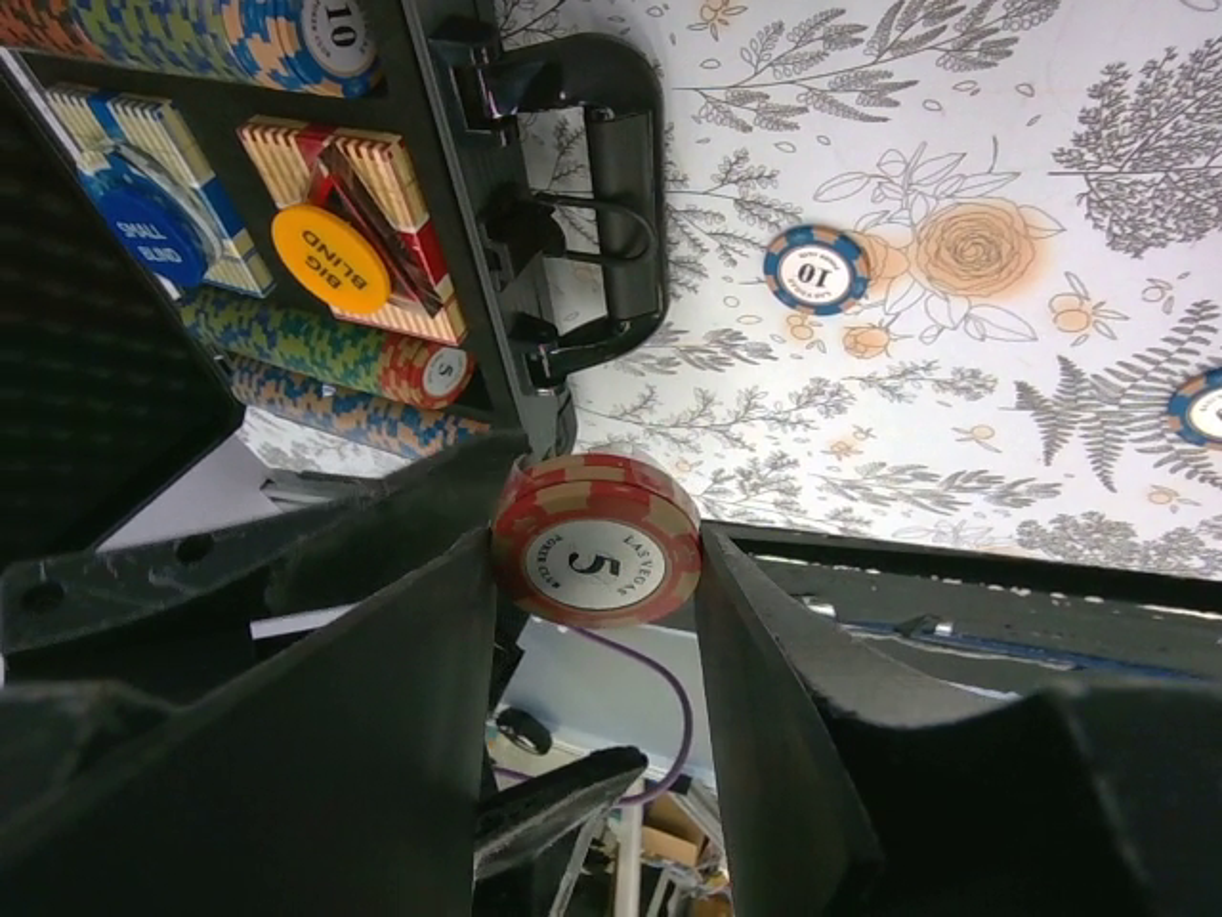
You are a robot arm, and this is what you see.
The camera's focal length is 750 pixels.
- What's the minimum gripper opening that fits around the blue disc @ [812, 262]?
[1] 38 millimetres
[2] 73 millimetres
- [1]
- Report the depth value at the blue disc @ [812, 262].
[1] 282 millimetres
[2] 152 millimetres
- [1]
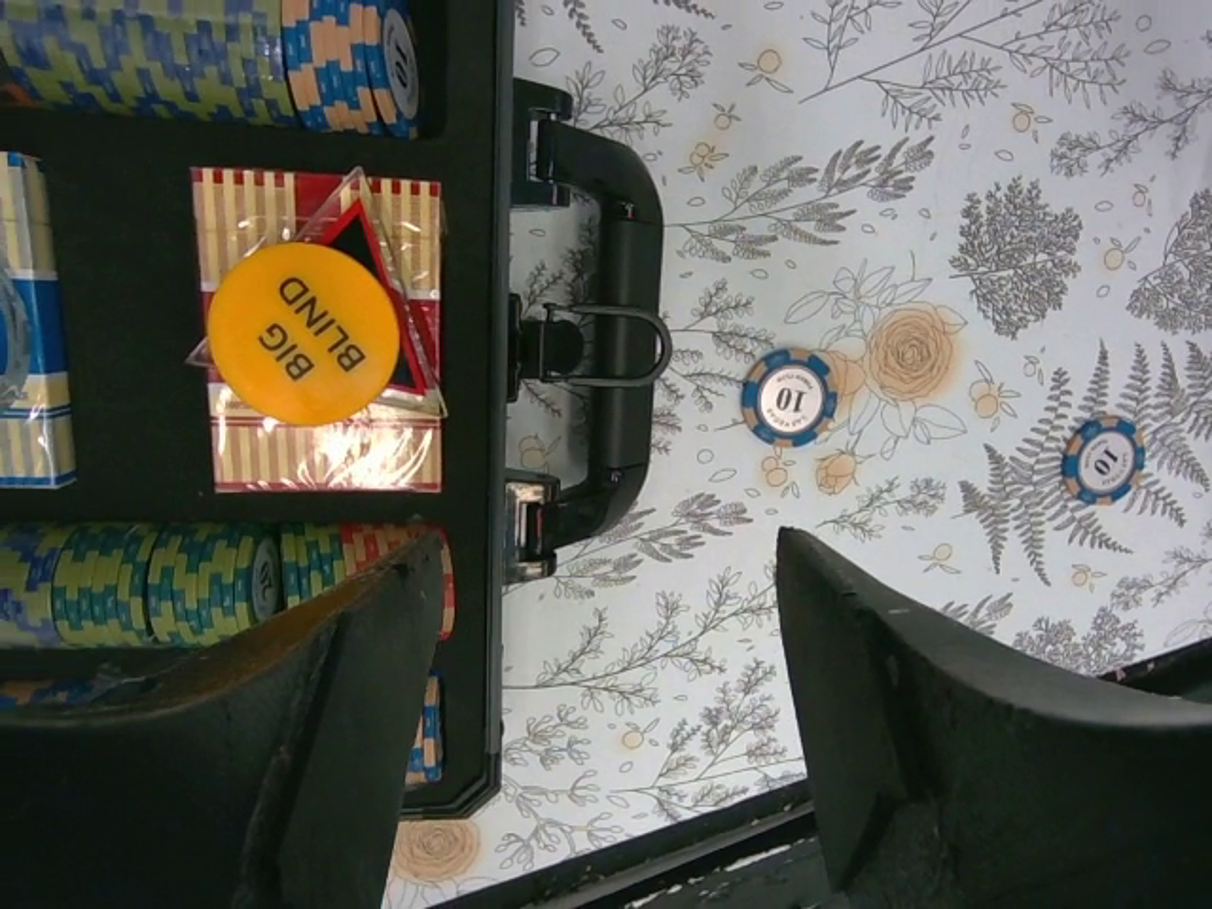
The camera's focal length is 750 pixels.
- What's the minimum gripper opening that fits around the orange BIG BLIND disc @ [300, 322]?
[1] 23 millimetres
[2] 100 millimetres
[3] 11 millimetres
[4] 48 millimetres
- [4]
- Report the depth value at the orange BIG BLIND disc @ [300, 322].
[1] 196 millimetres
[2] 348 millimetres
- [1]
